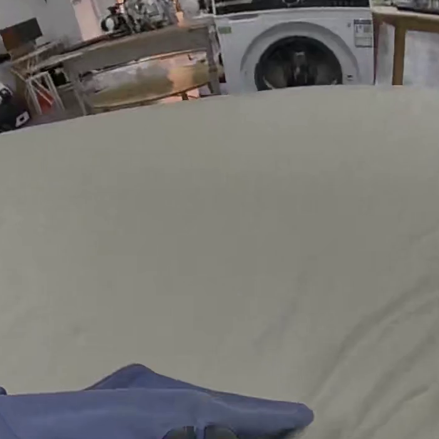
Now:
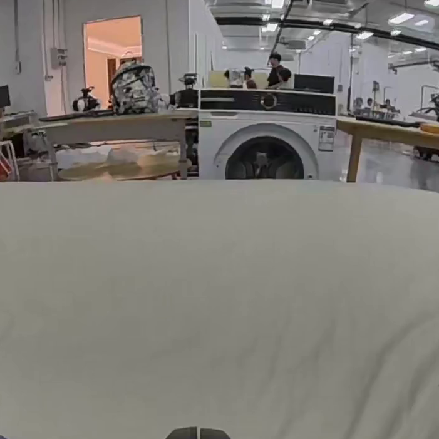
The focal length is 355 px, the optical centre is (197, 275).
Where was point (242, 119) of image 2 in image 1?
[264, 21]
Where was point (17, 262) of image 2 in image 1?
[11, 228]
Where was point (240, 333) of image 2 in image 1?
[195, 305]
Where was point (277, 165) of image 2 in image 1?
[316, 64]
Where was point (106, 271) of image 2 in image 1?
[85, 231]
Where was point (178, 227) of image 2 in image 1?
[171, 164]
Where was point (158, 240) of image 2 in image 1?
[145, 184]
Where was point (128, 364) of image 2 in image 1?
[80, 345]
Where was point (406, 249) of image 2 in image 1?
[433, 178]
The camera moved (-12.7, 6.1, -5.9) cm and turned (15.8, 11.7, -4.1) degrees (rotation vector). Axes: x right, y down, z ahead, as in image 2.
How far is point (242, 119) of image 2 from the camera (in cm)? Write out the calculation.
In image 1: (264, 21)
Lens distortion: too large to triangulate
Depth by eye ≈ 137.5 cm
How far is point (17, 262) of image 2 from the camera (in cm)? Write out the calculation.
In image 1: (11, 228)
Lens distortion: too large to triangulate
Depth by eye ≈ 54.7 cm
